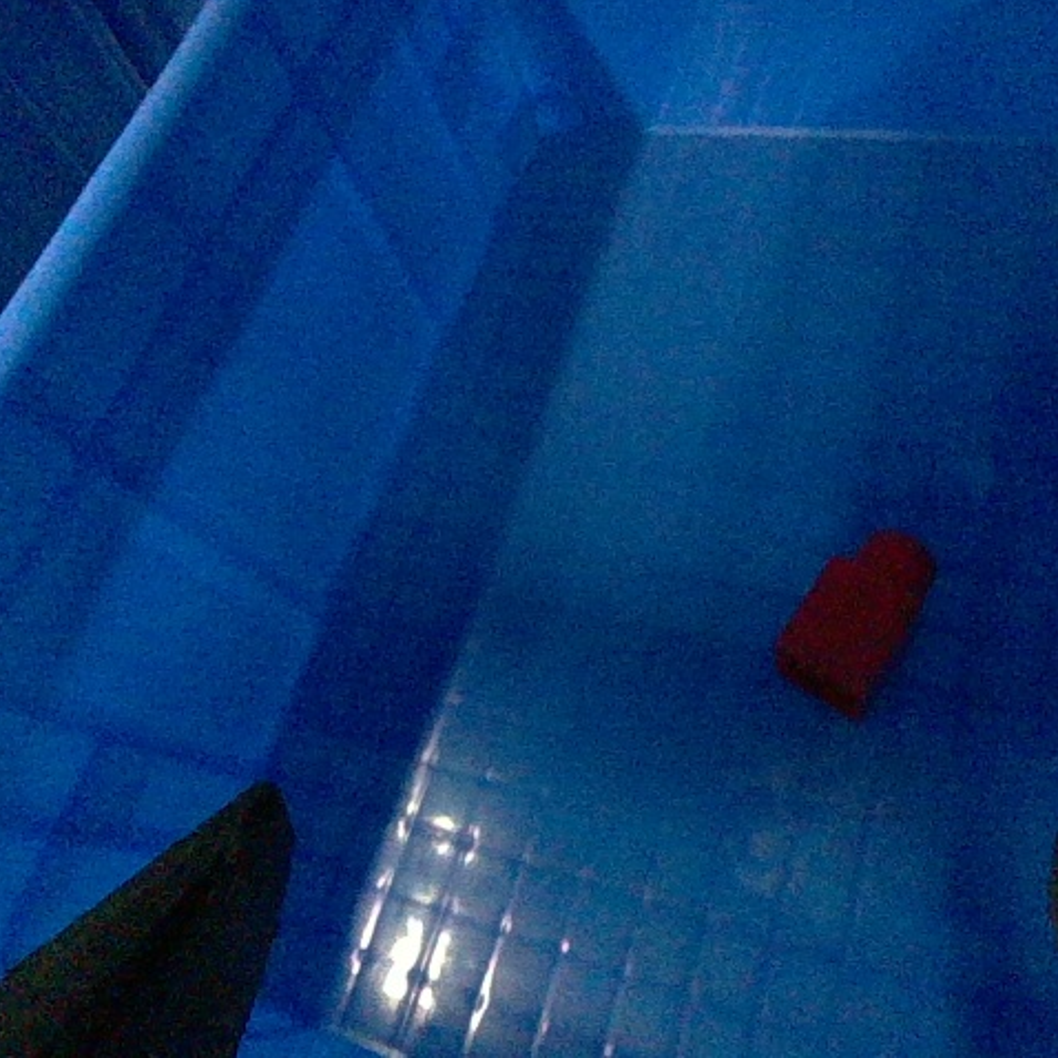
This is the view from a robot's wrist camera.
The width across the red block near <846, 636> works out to 3.4cm.
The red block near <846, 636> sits 27.1cm from the camera.
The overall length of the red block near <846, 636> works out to 6.1cm.
